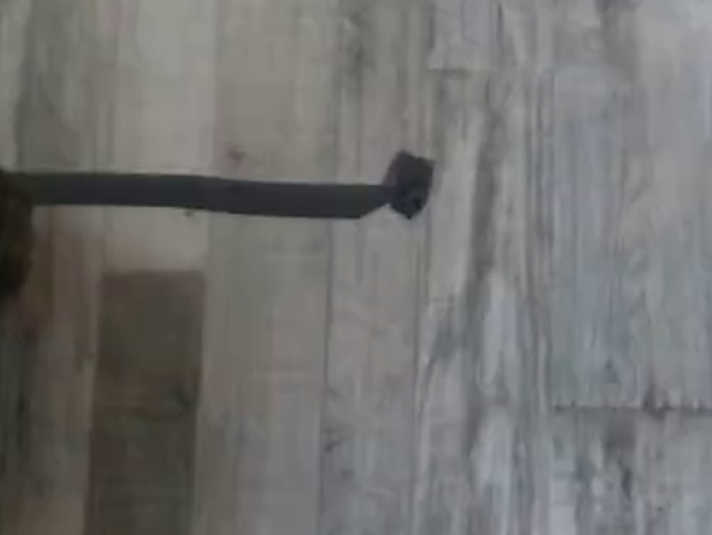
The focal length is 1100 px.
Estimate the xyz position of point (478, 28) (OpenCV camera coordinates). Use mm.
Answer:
(67, -130, 599)

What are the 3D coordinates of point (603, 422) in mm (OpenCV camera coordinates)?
(127, 80, 558)

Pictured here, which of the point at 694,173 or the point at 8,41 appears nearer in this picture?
the point at 694,173

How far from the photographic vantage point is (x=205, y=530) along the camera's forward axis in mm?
576

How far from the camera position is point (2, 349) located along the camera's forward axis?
605 mm

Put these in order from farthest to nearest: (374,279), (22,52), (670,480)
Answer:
(22,52), (374,279), (670,480)

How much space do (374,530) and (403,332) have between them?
0.335 ft

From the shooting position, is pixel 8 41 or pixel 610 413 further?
pixel 8 41

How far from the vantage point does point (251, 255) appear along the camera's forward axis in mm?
595

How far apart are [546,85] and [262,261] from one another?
17.9cm

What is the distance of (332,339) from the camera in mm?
583

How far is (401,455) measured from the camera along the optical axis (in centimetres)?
56.9

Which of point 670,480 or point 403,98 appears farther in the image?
point 403,98

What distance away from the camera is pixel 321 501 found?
0.570 m

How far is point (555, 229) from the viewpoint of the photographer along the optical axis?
0.576 metres

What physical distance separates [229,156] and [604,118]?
203 mm

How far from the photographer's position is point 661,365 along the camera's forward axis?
559mm

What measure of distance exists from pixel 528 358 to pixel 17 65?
0.322 meters

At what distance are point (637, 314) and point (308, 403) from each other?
17.8cm

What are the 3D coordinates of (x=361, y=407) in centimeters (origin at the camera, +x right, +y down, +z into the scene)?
(0.3, 7.3, 57.5)

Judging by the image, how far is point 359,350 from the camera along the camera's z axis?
580 millimetres

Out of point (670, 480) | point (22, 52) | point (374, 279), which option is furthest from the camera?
point (22, 52)

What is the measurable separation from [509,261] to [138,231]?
0.200m
